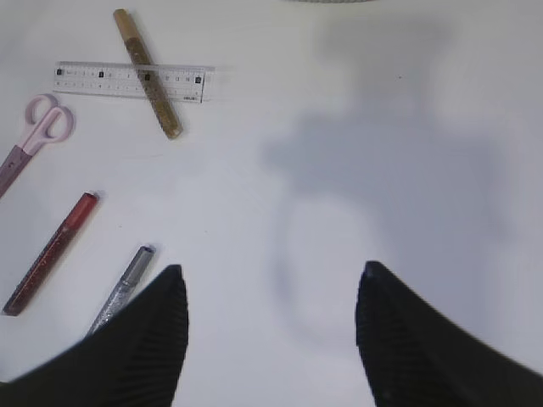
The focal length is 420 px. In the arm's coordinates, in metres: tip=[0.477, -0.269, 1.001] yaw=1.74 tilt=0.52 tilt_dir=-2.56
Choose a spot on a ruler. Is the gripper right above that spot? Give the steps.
Ruler: pixel (127, 80)
Spot straight below the gripper: (324, 231)
Error right in the image: about -0.173 m
Error up in the image: about 0.132 m
Image right, in the arm's axes = (cos(yaw), sin(yaw)) = (cos(1.74), sin(1.74)) = (-0.168, 0.986)
Image up, in the arm's axes = (-sin(yaw), cos(yaw)) = (-0.986, -0.168)
Move = error right * image right + error up * image up = -0.173 * (-0.168, 0.986) + 0.132 * (-0.986, -0.168) = (-0.101, -0.193) m
Goal = tip + move = (0.477, -0.269) + (-0.101, -0.193) = (0.376, -0.462) m
Distance to move = sqrt((-0.101)^2 + (-0.193)^2) = 0.218 m
Lined up (within 0.02 m)? 0.218 >= 0.02, so no
